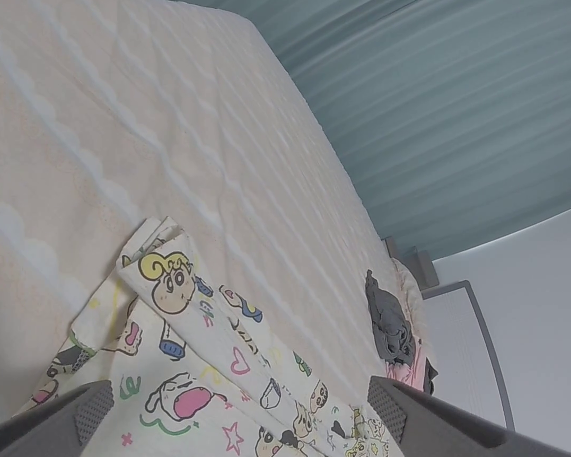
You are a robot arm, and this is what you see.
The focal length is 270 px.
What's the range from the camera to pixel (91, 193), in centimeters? 16.0
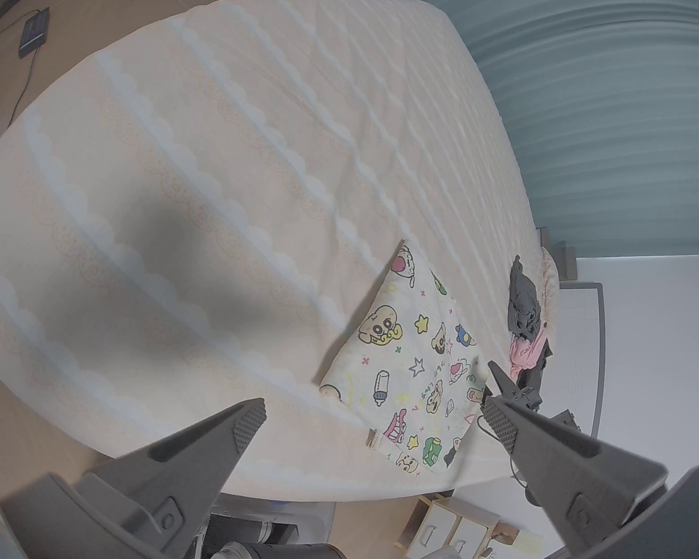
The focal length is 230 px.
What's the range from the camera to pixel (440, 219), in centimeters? 36.3
